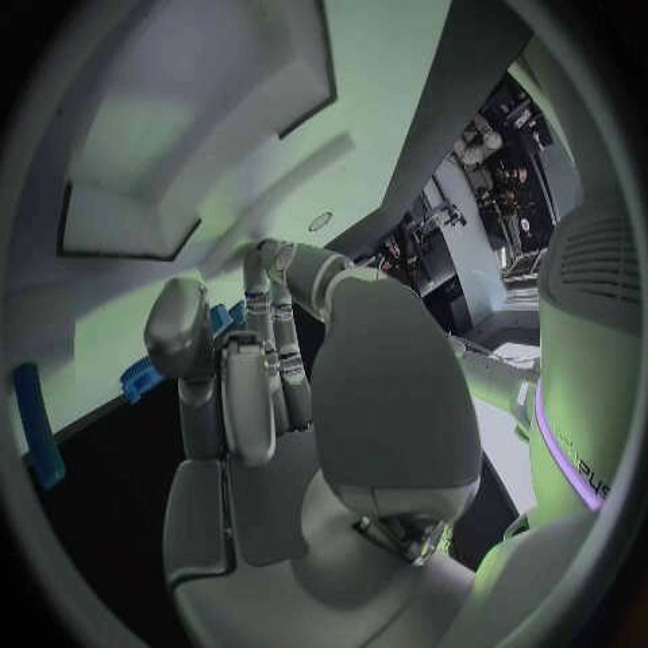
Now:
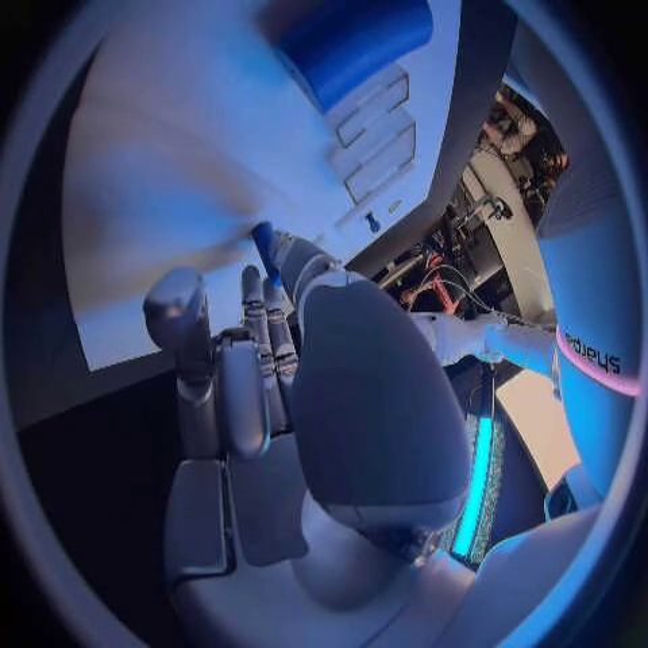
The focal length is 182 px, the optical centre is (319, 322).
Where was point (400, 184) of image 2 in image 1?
[325, 184]
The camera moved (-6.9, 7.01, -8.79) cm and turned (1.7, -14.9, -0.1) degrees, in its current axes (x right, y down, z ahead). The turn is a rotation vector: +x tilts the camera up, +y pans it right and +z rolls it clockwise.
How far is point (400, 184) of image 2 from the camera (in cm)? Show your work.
Same point in image 1: (325, 184)
Lens distortion: too large to triangulate
Depth ≈ 18.4 cm
